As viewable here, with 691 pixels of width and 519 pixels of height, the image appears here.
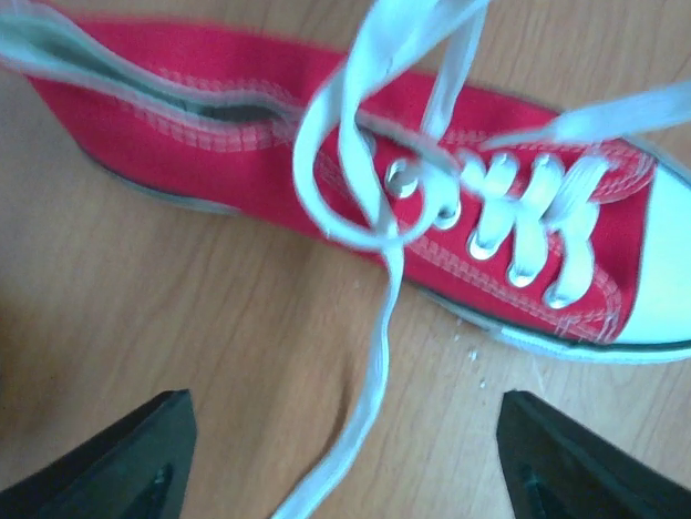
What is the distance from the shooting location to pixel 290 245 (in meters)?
0.176

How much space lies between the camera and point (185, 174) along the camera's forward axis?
0.126m

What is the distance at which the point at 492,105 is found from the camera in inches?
5.99

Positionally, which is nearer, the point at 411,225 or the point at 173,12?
the point at 411,225

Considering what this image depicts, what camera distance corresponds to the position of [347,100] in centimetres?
10.1

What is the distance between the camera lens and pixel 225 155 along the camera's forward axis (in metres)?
0.116

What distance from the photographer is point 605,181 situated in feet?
0.471

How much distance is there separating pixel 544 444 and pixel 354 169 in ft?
0.239

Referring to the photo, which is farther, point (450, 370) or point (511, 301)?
point (450, 370)

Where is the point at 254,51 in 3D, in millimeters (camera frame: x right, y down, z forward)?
(-30, -68, 141)

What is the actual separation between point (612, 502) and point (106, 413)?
0.562 feet

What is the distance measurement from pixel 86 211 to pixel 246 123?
0.094 meters

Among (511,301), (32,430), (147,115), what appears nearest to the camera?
(147,115)

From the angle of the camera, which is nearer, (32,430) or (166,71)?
(166,71)

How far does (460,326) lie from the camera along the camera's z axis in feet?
0.586

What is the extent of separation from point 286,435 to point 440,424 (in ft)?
0.203

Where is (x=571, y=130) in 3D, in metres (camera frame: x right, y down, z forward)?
(0.079, -0.045, 0.150)

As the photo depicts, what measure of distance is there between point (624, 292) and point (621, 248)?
0.015m

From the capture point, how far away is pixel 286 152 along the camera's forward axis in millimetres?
115

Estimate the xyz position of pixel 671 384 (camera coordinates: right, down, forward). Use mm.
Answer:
(140, 53, 183)

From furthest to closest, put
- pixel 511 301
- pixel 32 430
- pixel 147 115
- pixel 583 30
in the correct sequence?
pixel 583 30
pixel 32 430
pixel 511 301
pixel 147 115

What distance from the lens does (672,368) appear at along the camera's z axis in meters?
0.184

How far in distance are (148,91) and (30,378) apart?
0.400 ft
